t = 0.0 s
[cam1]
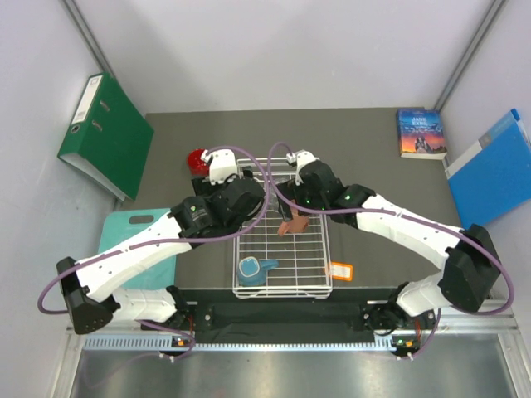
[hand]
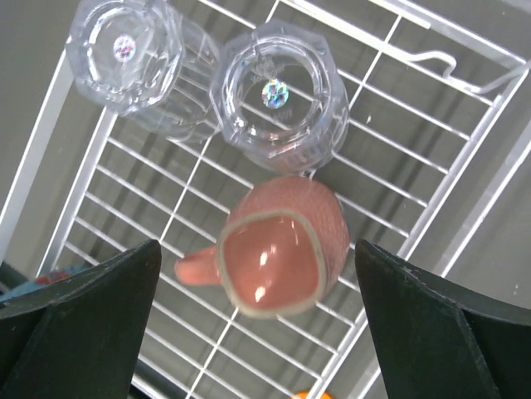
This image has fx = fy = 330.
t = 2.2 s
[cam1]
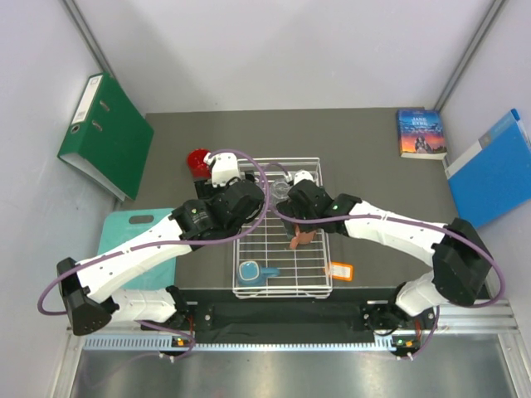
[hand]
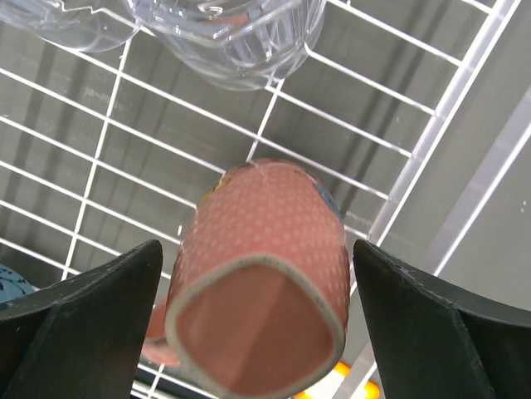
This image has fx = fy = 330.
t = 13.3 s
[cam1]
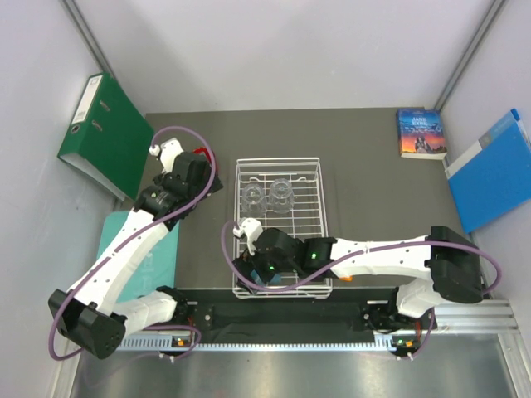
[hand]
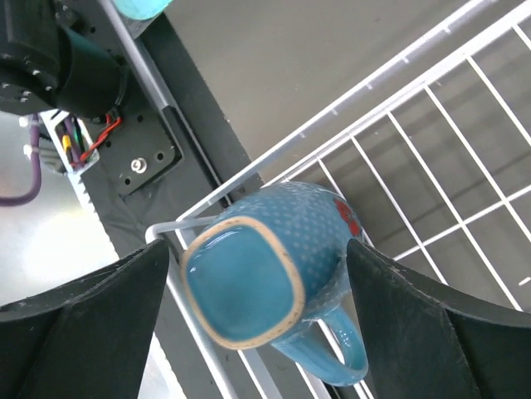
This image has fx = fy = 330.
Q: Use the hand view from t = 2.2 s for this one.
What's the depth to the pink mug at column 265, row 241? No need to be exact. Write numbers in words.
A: twelve centimetres
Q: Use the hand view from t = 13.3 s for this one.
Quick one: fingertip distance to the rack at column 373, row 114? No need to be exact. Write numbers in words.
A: eleven centimetres
